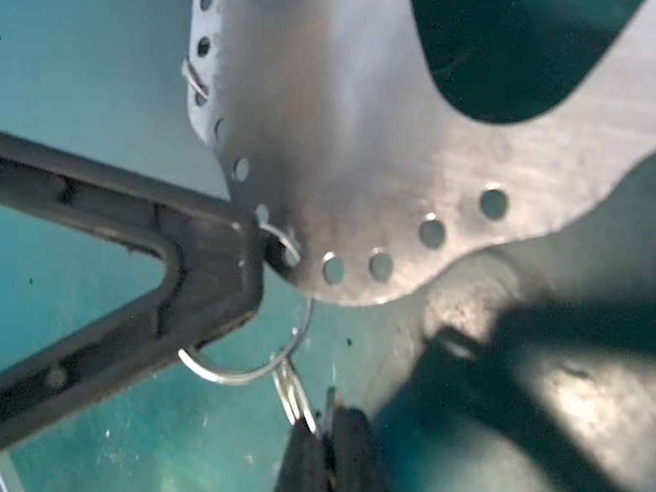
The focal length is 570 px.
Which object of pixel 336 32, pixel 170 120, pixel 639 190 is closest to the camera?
pixel 639 190

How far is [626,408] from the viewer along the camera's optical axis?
0.094 metres

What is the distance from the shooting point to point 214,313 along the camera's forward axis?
8.9 cm

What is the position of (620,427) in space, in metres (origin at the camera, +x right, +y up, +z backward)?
(0.045, -0.025, -0.095)

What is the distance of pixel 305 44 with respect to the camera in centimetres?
11.0

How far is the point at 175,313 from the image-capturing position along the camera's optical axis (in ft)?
0.292

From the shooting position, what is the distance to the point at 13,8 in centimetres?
27.2

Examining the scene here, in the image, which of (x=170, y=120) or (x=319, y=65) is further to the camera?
(x=170, y=120)

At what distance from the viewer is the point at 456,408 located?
4.59 inches

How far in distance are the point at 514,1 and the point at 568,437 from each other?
68 mm

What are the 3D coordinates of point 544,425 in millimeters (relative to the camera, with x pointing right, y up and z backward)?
(36, -27, -104)

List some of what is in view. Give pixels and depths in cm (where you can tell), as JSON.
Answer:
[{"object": "larger ring", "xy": [242, 365]}, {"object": "plate", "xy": [295, 46], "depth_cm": 11.2}]

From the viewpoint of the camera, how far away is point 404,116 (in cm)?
10.0

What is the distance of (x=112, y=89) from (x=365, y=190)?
0.447 ft

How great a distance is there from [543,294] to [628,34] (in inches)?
1.65

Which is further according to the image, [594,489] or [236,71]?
[236,71]

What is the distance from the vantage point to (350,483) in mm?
83

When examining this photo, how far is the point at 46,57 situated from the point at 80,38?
0.129 ft
